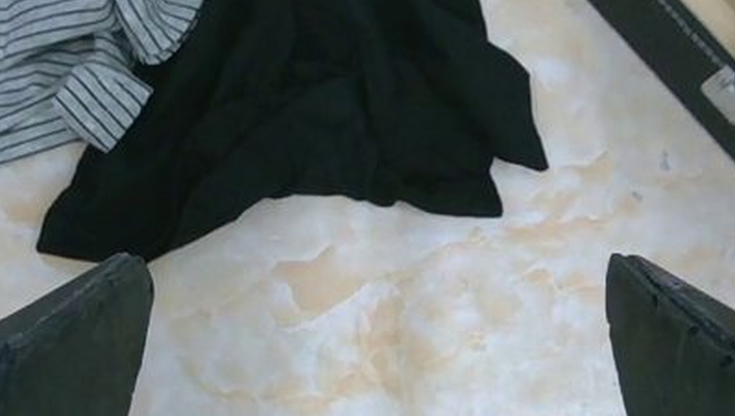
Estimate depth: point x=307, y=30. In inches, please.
Roughly 14.3in.
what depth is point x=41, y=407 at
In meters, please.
Roughly 0.105m.
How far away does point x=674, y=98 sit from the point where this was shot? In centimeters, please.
Roughly 41.9cm.
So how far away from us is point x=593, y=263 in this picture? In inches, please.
Roughly 15.4in.
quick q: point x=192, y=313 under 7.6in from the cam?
No.
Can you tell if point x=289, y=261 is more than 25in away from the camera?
No.
